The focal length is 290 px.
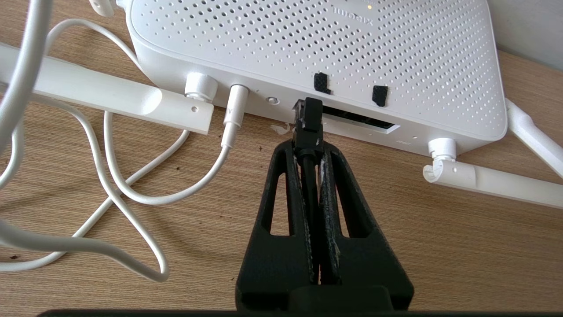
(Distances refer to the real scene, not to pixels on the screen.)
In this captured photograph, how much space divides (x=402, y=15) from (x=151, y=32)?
0.400 feet

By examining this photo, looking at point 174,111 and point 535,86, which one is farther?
point 535,86

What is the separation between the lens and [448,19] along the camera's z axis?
156mm

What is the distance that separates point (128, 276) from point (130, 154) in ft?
0.171

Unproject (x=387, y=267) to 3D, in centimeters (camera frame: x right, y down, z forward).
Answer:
(2.7, 2.7, 7.4)

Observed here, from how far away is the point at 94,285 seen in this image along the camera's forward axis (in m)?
0.111

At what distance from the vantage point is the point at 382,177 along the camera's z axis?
0.164 metres

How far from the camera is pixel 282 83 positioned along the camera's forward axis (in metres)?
0.124

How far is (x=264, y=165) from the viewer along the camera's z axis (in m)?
0.146

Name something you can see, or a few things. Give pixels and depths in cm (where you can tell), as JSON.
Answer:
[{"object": "black ethernet cable", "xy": [308, 185]}, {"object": "router", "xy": [308, 39], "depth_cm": 12.9}, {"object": "white cord", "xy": [231, 119]}]

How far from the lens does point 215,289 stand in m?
0.123

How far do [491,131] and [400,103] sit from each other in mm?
57

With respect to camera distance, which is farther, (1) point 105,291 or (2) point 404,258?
(2) point 404,258

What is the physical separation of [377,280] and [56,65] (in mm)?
134

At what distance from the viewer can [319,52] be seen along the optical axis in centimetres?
13.0

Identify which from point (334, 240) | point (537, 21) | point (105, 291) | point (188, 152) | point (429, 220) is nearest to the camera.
point (334, 240)

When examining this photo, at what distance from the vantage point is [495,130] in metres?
0.152

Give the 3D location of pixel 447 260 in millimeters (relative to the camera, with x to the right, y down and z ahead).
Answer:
(94, 55, 160)
